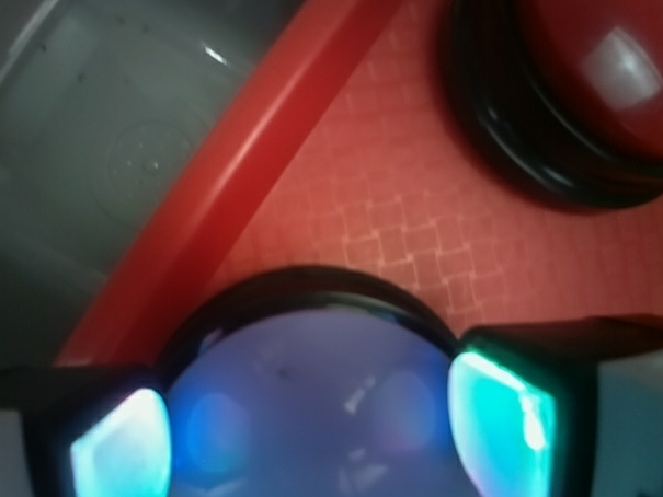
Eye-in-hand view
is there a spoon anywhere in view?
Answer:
No, there's no spoon in view.
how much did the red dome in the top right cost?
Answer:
Can't tell its price from the photo.
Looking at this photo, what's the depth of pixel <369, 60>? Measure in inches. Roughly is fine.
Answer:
About 4 inches
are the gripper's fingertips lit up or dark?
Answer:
They're lit up.
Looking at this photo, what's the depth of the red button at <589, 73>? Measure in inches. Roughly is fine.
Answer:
About 3 inches
